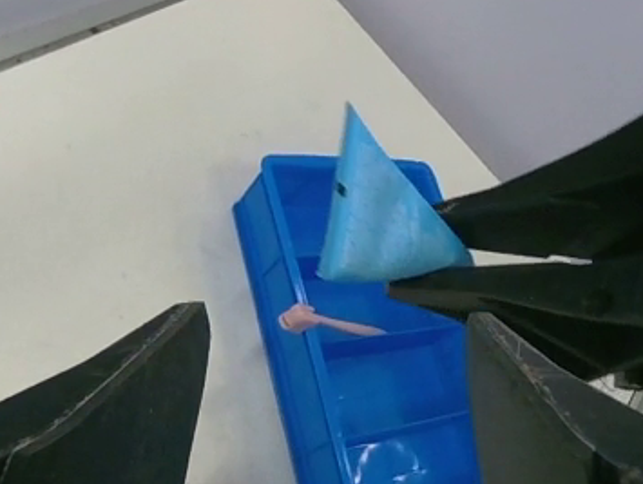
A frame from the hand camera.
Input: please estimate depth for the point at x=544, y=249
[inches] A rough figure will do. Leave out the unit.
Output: 10
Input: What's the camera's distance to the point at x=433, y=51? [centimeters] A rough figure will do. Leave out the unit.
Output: 93
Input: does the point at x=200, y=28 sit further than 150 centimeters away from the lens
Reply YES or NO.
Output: NO
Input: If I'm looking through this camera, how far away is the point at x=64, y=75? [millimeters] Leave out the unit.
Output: 687
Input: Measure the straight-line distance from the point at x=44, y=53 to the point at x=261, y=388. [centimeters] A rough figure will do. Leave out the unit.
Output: 38
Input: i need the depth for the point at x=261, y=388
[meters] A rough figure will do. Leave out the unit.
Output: 0.64
